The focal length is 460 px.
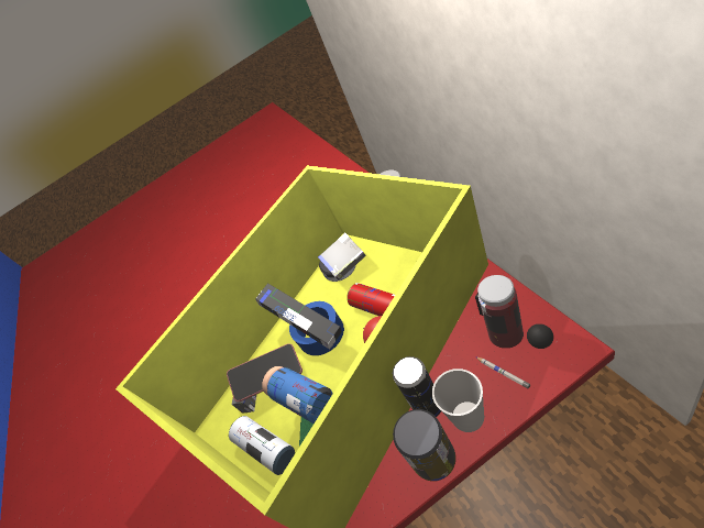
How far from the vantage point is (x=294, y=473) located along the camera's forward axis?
58.6cm

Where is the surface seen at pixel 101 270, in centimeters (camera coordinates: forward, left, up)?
(150.6, 84.1, -2.1)

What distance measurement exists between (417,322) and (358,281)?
0.312 metres

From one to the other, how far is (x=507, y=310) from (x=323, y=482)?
38.4 centimetres

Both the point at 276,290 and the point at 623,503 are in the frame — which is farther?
the point at 623,503

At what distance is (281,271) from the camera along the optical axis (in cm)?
103.6

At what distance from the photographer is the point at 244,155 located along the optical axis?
166.3 centimetres

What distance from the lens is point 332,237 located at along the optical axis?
1153 mm

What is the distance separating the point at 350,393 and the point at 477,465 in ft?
0.853

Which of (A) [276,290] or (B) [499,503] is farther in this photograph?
(B) [499,503]

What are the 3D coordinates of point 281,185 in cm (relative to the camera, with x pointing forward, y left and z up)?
(144.4, 22.7, 25.0)

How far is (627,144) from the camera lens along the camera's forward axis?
34.79 inches

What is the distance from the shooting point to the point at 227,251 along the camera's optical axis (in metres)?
1.319

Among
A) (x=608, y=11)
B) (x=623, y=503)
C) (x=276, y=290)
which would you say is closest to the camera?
(x=608, y=11)

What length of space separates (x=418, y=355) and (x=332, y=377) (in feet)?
0.670

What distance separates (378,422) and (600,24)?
757 millimetres

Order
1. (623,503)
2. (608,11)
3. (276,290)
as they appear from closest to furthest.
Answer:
(608,11) → (276,290) → (623,503)

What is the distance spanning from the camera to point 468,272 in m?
0.883

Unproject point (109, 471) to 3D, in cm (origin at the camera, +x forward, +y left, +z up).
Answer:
(96.0, 51.9, -44.3)

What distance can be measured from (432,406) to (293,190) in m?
0.541

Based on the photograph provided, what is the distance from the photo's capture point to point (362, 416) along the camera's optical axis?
0.690 metres

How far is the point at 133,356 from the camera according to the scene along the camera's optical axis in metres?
1.168
